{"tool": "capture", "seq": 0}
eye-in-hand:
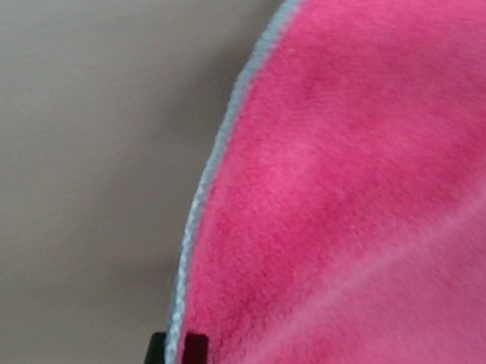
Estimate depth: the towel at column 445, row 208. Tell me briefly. Somewhere near 20.8 centimetres.
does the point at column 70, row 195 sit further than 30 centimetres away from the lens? no
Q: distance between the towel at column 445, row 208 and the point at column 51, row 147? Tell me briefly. Looks like 15.1 centimetres.
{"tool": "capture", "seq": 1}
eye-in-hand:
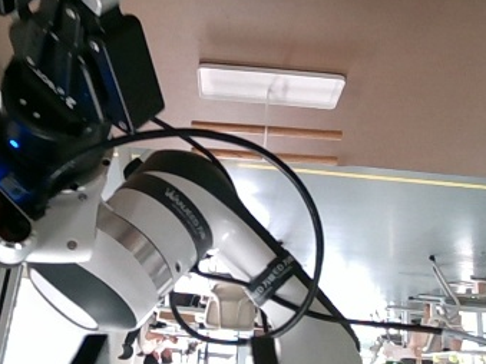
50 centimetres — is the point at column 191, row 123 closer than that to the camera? no
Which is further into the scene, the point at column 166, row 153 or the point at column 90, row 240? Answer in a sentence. I'd go with the point at column 166, row 153.
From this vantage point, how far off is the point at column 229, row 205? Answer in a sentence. It's 54.3 centimetres away.
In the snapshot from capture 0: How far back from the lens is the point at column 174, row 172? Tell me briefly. Depth: 21.4 centimetres.
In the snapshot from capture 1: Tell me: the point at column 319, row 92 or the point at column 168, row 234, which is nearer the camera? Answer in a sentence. The point at column 168, row 234 is in front.
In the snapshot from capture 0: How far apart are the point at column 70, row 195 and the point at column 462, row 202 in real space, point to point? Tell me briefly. Looks like 15.0 centimetres.
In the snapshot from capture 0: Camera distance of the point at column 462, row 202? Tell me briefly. About 20.9 centimetres.
